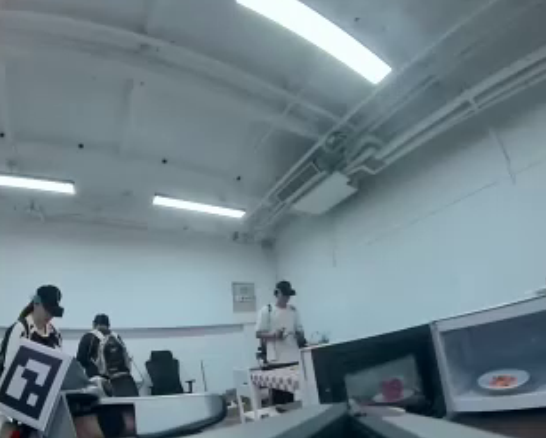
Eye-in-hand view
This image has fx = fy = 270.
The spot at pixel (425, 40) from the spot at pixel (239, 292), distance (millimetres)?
I get 4592 mm.
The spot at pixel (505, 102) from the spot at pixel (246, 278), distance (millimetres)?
I get 4696 mm.
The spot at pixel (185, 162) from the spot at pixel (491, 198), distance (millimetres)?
I get 3696 mm.
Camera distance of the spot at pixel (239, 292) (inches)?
189.8 in, roughly.
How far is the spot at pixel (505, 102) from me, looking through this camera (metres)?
It's roughly 1.995 m from the lens.
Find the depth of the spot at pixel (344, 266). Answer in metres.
About 3.616 m from the camera.
